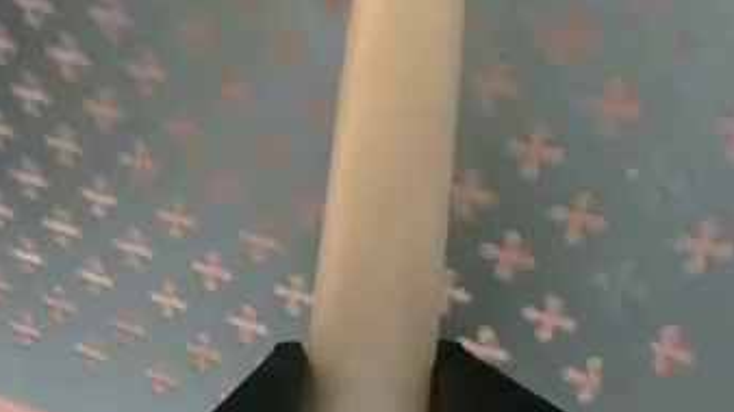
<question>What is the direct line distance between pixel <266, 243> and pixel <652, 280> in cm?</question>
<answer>About 5.8 cm.</answer>
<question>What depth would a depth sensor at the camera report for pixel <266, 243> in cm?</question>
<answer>About 11.7 cm.</answer>
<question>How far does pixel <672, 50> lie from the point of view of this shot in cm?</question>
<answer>About 9.4 cm.</answer>
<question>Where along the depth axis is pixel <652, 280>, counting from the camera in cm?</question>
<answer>About 10.1 cm.</answer>
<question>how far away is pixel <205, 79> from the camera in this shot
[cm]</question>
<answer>About 11.3 cm.</answer>
